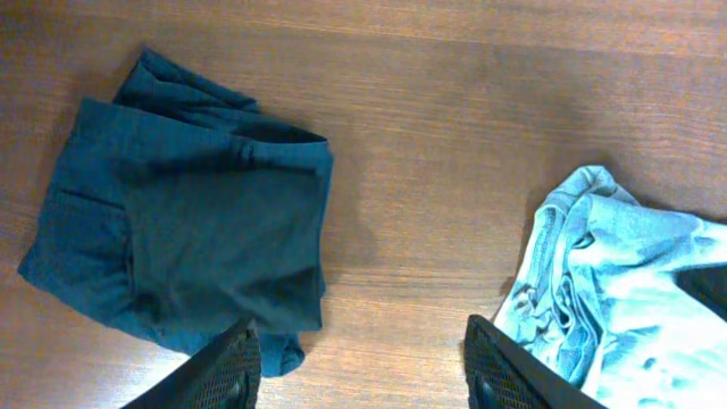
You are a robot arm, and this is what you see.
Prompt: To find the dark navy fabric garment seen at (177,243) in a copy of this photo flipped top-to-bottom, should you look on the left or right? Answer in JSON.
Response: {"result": "left"}

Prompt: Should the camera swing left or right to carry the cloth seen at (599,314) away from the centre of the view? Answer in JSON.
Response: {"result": "left"}

